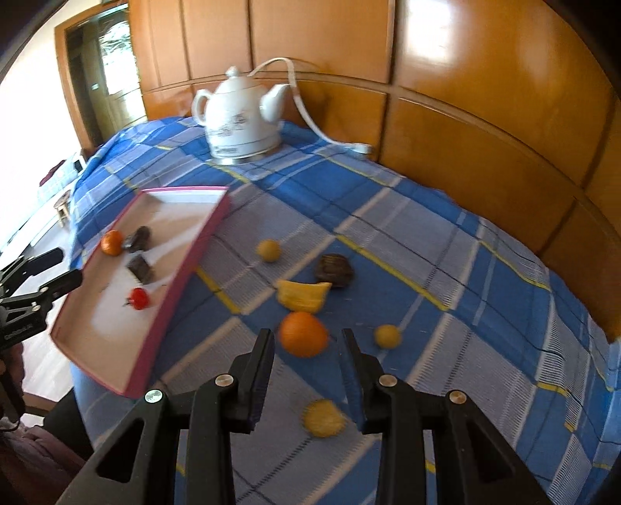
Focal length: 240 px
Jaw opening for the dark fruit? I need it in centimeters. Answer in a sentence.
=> The breadth of the dark fruit is about 4.3cm.
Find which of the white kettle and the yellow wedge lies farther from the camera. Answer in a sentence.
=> Between the white kettle and the yellow wedge, the object deeper in the scene is the white kettle.
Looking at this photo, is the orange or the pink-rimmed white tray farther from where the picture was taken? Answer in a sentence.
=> Of the orange and the pink-rimmed white tray, the more distant from the viewpoint is the pink-rimmed white tray.
